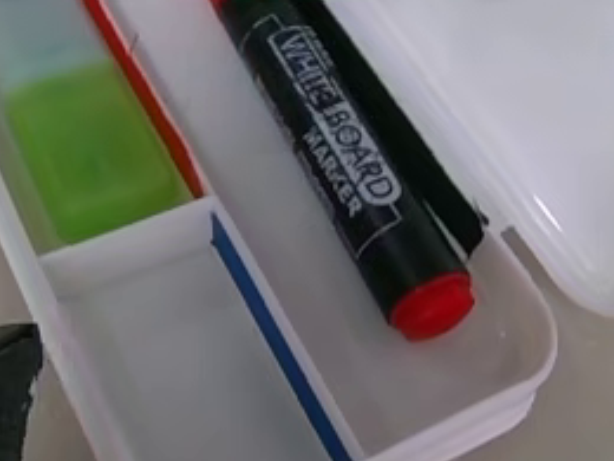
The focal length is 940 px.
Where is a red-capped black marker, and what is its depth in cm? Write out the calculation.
Position in the image: (400, 249)
Edge pixels: (288, 139), (350, 101)
Size in pixels = sqrt((350 - 288)^2 + (139 - 101)^2) = 73 px
Real size ≈ 1.4 cm
Distance from the camera = focal length * real size / size in pixels = 940 * 1.4 / 73 = 18.0 cm
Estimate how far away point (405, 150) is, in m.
0.178
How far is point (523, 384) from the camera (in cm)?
15.5
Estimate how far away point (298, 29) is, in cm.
18.9
